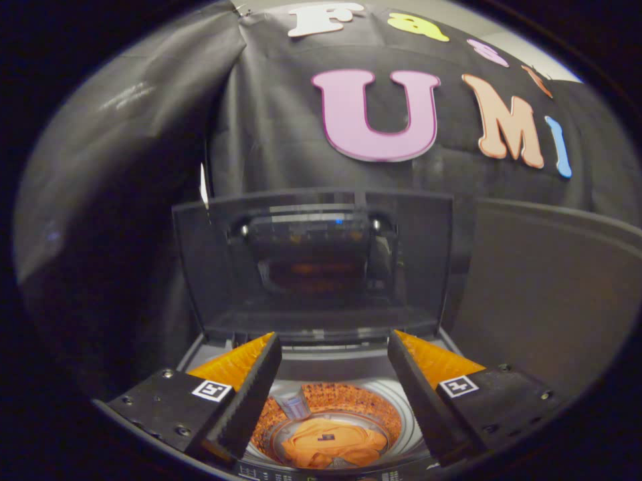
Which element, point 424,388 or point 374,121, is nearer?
point 424,388

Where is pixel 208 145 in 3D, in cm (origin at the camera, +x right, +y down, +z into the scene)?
(-24.0, -22.9, 37.9)

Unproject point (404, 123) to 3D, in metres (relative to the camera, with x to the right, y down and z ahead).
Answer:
(0.180, -0.309, 0.403)

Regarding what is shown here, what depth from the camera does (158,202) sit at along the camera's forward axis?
0.919 ft

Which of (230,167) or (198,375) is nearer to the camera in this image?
(198,375)

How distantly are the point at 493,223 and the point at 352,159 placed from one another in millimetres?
341

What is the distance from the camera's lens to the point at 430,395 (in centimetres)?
5.9

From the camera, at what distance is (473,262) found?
233 mm

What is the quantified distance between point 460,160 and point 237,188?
49.4cm

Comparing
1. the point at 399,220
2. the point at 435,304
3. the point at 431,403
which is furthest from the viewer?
the point at 435,304

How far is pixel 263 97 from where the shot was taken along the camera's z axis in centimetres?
42.1

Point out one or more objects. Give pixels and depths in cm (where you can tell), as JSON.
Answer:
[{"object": "washing machine drum", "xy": [374, 407]}, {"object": "orange clothes", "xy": [332, 445]}, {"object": "upright lid", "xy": [314, 264], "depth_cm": 24.3}]

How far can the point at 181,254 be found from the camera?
24.3 cm

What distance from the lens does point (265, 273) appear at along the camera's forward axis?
0.249 metres

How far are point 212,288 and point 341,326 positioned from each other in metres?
0.177

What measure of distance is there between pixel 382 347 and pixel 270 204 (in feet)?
0.815

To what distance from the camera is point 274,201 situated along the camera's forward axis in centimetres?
22.3

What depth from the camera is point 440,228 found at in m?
0.231
